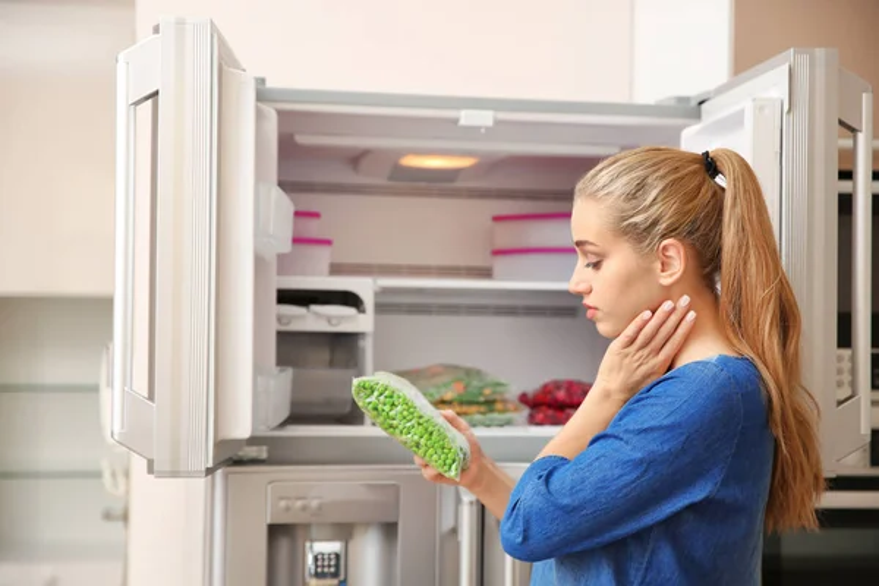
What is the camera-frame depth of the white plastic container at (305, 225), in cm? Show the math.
Edges: (293, 223), (319, 223)
True span across the view: about 4.9 cm
Span in pixels = 319 - 293 = 26 px
Focal length: about 1090 px
Distance from the camera = focal length * true span / span in pixels = 1090 * 4.9 / 26 = 205.4 cm
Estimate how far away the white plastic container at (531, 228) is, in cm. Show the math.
Edges: (492, 231), (570, 229)
True span across the view: about 15.0 cm
Span in pixels = sqrt((570 - 492)^2 + (231 - 229)^2) = 78 px
Distance from the camera = focal length * true span / span in pixels = 1090 * 15.0 / 78 = 209.6 cm
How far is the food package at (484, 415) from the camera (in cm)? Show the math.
Edges: (438, 408), (520, 406)
True span across the view: about 14.4 cm
Span in pixels = sqrt((520 - 438)^2 + (408 - 406)^2) = 82 px
Distance from the camera = focal length * true span / span in pixels = 1090 * 14.4 / 82 = 191.4 cm
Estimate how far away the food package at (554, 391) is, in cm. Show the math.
Edges: (519, 394), (587, 394)
True span across the view: about 12.3 cm
Span in pixels = 587 - 519 = 68 px
Distance from the camera = focal length * true span / span in pixels = 1090 * 12.3 / 68 = 197.2 cm
